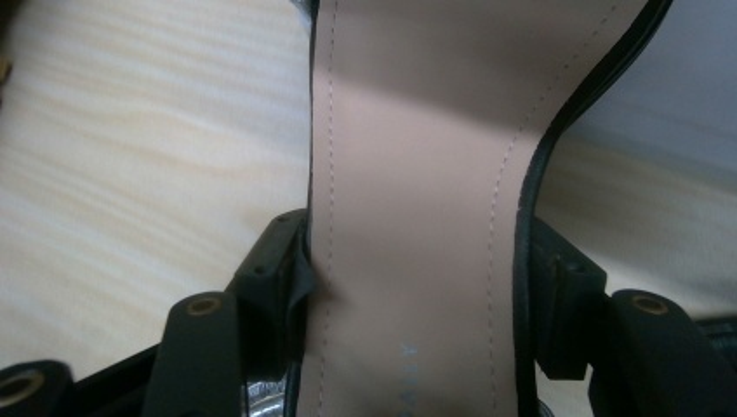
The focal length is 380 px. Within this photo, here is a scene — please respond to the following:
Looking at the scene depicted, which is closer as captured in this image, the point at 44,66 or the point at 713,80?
the point at 713,80

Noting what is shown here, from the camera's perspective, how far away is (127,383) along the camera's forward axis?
0.061 meters

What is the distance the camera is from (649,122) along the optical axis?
12.7 centimetres

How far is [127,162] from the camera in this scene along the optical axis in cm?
16.5

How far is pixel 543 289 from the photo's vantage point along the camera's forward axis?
77mm

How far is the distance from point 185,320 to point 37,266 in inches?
6.30

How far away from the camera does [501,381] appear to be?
0.077 metres

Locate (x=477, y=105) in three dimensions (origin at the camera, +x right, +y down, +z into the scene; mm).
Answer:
(24, -22, 82)

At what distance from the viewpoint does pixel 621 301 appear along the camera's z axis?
0.066m

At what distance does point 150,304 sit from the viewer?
157 millimetres

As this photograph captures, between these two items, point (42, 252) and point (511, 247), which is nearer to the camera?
point (511, 247)

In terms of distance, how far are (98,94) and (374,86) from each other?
6.05 inches

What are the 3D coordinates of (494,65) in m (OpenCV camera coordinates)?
(0.027, -0.031, 0.081)

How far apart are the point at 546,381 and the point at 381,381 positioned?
0.229 ft

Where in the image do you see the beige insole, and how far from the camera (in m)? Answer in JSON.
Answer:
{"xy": [418, 216], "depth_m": 0.082}

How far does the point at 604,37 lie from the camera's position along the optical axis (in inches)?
3.04

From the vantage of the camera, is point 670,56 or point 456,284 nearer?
point 456,284
